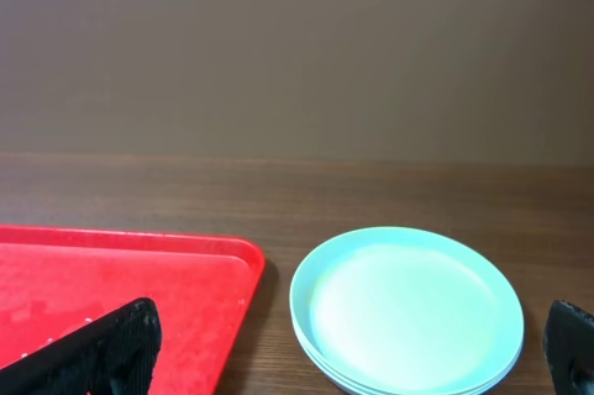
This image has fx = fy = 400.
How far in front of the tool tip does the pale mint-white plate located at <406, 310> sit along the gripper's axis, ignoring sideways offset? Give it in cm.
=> approx. 18.0 centimeters
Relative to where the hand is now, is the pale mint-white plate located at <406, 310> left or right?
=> right
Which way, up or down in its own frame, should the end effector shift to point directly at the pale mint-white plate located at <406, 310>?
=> down
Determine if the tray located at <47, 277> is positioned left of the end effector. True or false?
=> true
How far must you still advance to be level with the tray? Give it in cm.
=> approx. 22.3 centimeters
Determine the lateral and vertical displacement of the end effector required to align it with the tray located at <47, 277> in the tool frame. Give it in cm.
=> left 28.7 centimeters / down 17.3 centimeters
